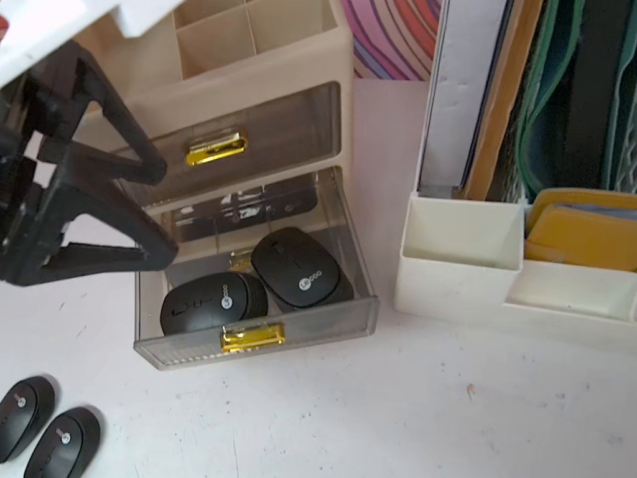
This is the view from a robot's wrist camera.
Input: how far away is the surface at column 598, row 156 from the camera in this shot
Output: About 39.1 centimetres
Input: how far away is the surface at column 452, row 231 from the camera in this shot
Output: About 46.8 centimetres
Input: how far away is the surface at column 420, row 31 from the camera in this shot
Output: About 64.5 centimetres
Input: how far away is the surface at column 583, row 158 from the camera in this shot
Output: About 39.5 centimetres
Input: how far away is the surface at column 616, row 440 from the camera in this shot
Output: About 40.3 centimetres
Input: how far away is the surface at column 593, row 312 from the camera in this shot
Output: About 43.9 centimetres
